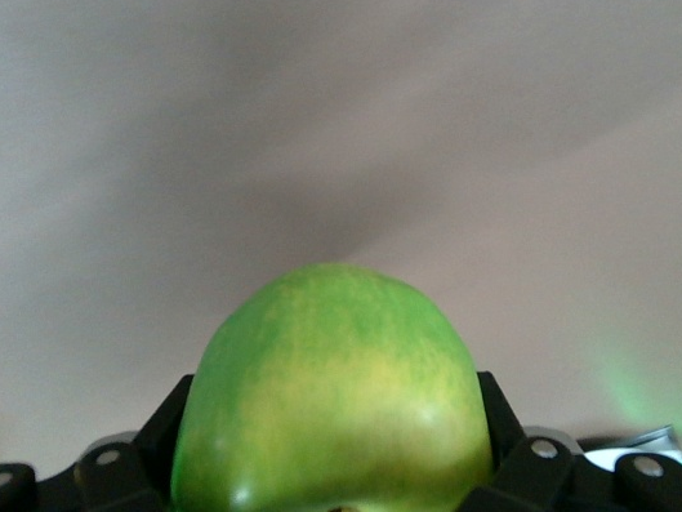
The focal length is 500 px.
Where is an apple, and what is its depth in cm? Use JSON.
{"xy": [335, 399], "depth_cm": 10.1}
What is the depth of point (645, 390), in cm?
41.7
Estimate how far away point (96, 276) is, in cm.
27.6
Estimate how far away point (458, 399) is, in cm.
11.1
